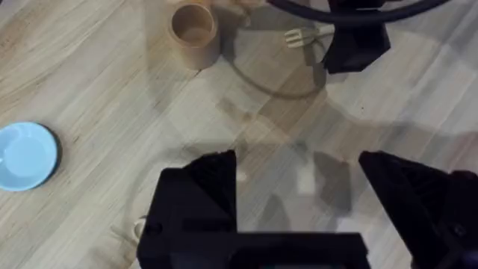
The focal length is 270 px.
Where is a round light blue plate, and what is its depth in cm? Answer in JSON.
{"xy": [26, 155], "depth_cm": 31.6}
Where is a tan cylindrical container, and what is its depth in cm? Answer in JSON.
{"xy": [193, 32], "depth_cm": 33.6}
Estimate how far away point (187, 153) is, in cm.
32.8
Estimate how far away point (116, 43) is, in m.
0.35
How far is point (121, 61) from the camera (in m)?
0.34
